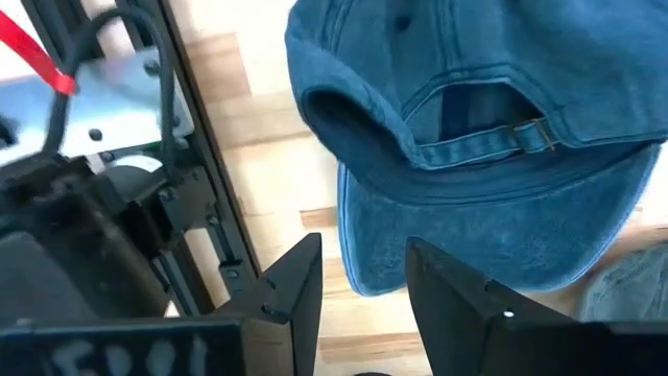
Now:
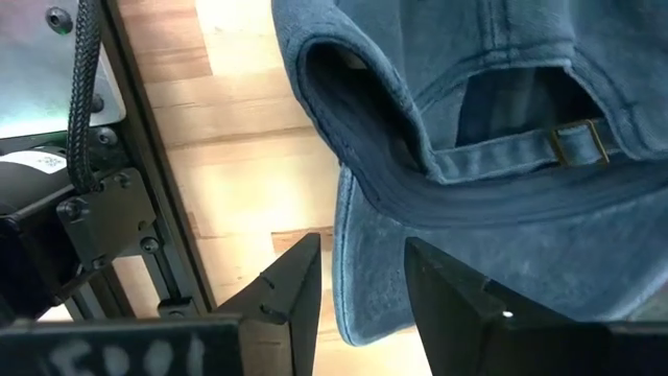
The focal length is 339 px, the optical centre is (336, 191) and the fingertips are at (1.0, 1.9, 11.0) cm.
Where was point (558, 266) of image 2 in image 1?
[530, 235]
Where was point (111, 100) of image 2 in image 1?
[184, 119]
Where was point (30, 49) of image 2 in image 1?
[134, 89]
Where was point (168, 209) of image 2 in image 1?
[224, 194]
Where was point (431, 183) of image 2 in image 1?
[417, 170]
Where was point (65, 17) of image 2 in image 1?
[156, 67]
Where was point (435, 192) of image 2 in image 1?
[421, 176]
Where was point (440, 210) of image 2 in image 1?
[427, 191]
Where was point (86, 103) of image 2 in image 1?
[169, 122]
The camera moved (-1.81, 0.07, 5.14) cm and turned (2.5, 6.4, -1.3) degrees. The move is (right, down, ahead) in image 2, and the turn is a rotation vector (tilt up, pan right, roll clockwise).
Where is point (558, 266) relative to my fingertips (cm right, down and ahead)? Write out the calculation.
Match in image 1: (530, 235)
Lens distortion: small
Without the rotation = (530, 235) rotated by (-2.5, -6.4, 1.3) degrees = (483, 251)
Disparity in x = 483 - 558 = -75 px
Pixels from centre = 483 - 336 = 147 px
Depth = (focal length * move right - pixels from centre * move ahead) / disparity = (339 * (-1.81) - 147 * 5.14) / (-75) = (-613.59 - 755.58) / (-75) = -1369.17 / (-75) = 18.3 cm
Right of the camera = (x - centre x) * depth / focal length = (558 - 336) * 18.3 / 339 = 12.0 cm
Down from the camera = (y - centre y) * depth / focal length = (266 - 191) * 18.3 / 339 = 4.0 cm
Offset = (right, down, depth) - fingertips = (12.0, 4.0, 18.3) - (1.0, 1.9, 11.0) = (11.0, 2.1, 7.3) cm
Between the fingers? no
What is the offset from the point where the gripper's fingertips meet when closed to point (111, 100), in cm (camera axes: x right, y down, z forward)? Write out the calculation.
Match in image 1: (184, 119)
Lens distortion: small
Without the rotation = (184, 119) rotated by (-2.5, -6.4, 1.3) degrees = (139, 127)
Disparity in x = 139 - 111 = 28 px
Pixels from centre = 139 - 336 = -197 px
Depth = (focal length * move right - pixels from centre * move ahead) / disparity = (339 * (-1.81) - (-197) * 5.14) / 28 = (-613.59 - (-1012.58)) / 28 = 398.99 / 28 = 14.2 cm
Right of the camera = (x - centre x) * depth / focal length = (111 - 336) * 14.2 / 339 = -9.4 cm
Down from the camera = (y - centre y) * depth / focal length = (100 - 191) * 14.2 / 339 = -3.8 cm
Offset = (right, down, depth) - fingertips = (-9.4, -3.8, 14.2) - (1.0, 1.9, 11.0) = (-10.4, -5.7, 3.2) cm
Between the fingers? no
